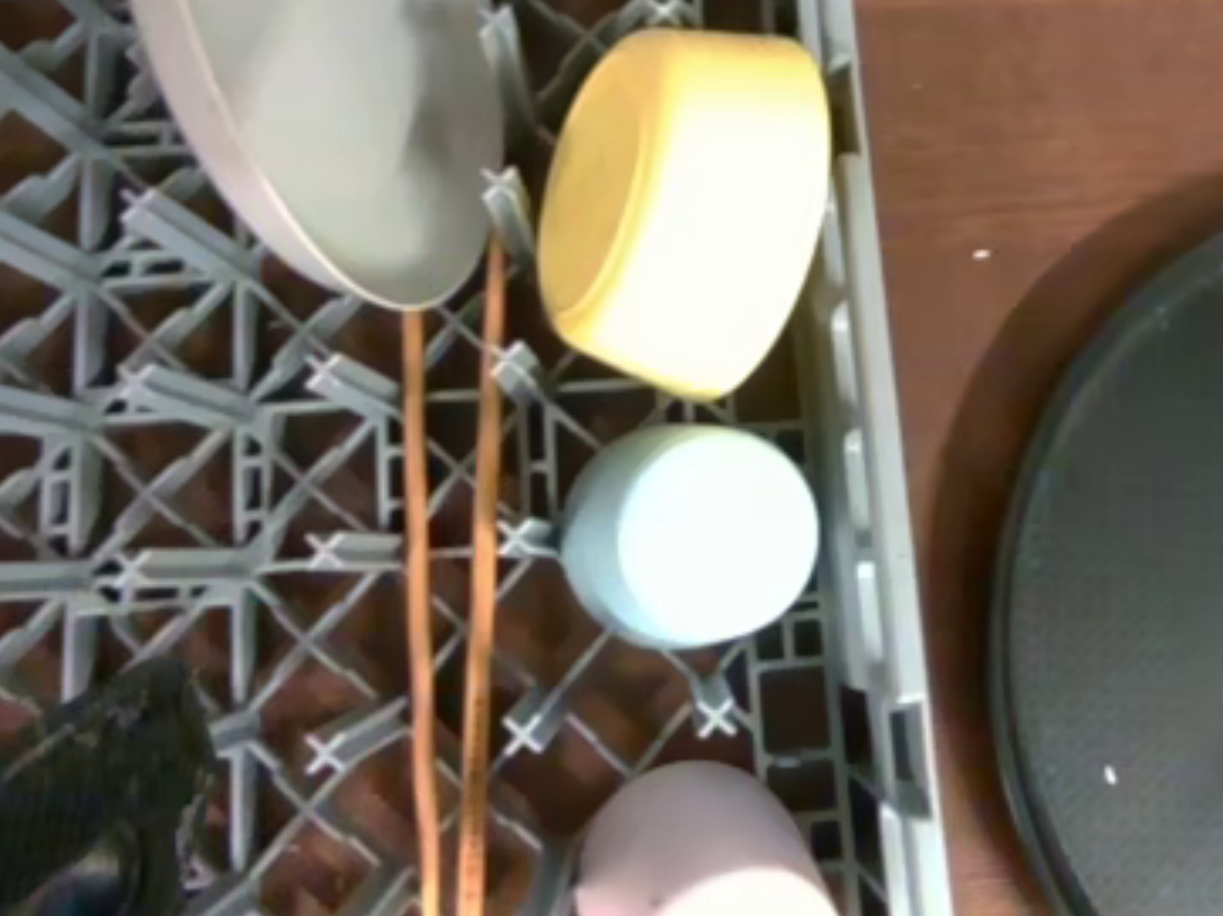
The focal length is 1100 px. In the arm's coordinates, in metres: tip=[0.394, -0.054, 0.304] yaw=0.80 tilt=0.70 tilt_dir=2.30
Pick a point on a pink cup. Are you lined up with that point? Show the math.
Pink cup: pixel (694, 856)
Going straight down, the gripper lands at: (694, 628)
Error right in the image ≈ 0.002 m
Error up in the image ≈ -0.061 m
Image right, in the arm's axes = (cos(yaw), sin(yaw)) = (cos(0.80), sin(0.80)) = (0.697, 0.717)
Image up, in the arm's axes = (-sin(yaw), cos(yaw)) = (-0.717, 0.697)
Move = error right × image right + error up × image up = 0.002 × (0.697, 0.717) + (-0.061) × (-0.717, 0.697) = (0.045, -0.041) m
Target = tip + move = (0.394, -0.054) + (0.045, -0.041) = (0.439, -0.095) m
Distance to move = √(0.045² + (-0.041)²) = 0.061 m
Lined up (within 0.02 m)? 0.061 ≥ 0.02, so no
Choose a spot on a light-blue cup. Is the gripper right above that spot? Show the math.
Light-blue cup: pixel (690, 528)
Going straight down, the gripper lands at: (694, 628)
Error right in the image ≈ -0.002 m
Error up in the image ≈ 0.026 m
Image right, in the arm's axes = (cos(yaw), sin(yaw)) = (cos(0.80), sin(0.80)) = (0.697, 0.717)
Image up, in the arm's axes = (-sin(yaw), cos(yaw)) = (-0.717, 0.697)
Move = error right × image right + error up × image up = -0.002 × (0.697, 0.717) + 0.026 × (-0.717, 0.697) = (-0.020, 0.017) m
Target = tip + move = (0.394, -0.054) + (-0.020, 0.017) = (0.374, -0.037) m
Distance to move = √((-0.020)² + 0.017²) = 0.026 m
Lined up (within 0.02 m)? 0.026 ≥ 0.02, so no
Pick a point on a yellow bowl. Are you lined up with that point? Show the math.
Yellow bowl: pixel (690, 204)
Going straight down, the gripper lands at: (694, 628)
Error right in the image ≈ -0.003 m
Error up in the image ≈ 0.110 m
Image right, in the arm's axes = (cos(yaw), sin(yaw)) = (cos(0.80), sin(0.80)) = (0.697, 0.717)
Image up, in the arm's axes = (-sin(yaw), cos(yaw)) = (-0.717, 0.697)
Move = error right × image right + error up × image up = -0.003 × (0.697, 0.717) + 0.110 × (-0.717, 0.697) = (-0.081, 0.075) m
Target = tip + move = (0.394, -0.054) + (-0.081, 0.075) = (0.313, 0.021) m
Distance to move = √((-0.081)² + 0.075²) = 0.110 m
Lined up (within 0.02 m)? 0.110 ≥ 0.02, so no
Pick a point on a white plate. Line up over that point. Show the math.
White plate: pixel (302, 18)
Going straight down, the gripper lands at: (694, 628)
Error right in the image ≈ -0.123 m
Error up in the image ≈ 0.176 m
Image right, in the arm's axes = (cos(yaw), sin(yaw)) = (cos(0.80), sin(0.80)) = (0.697, 0.717)
Image up, in the arm's axes = (-sin(yaw), cos(yaw)) = (-0.717, 0.697)
Move = error right × image right + error up × image up = -0.123 × (0.697, 0.717) + 0.176 × (-0.717, 0.697) = (-0.212, 0.034) m
Target = tip + move = (0.394, -0.054) + (-0.212, 0.034) = (0.182, -0.020) m
Distance to move = √((-0.212)² + 0.034²) = 0.215 m
Lined up already (within 0.02 m)? 0.215 ≥ 0.02, so no
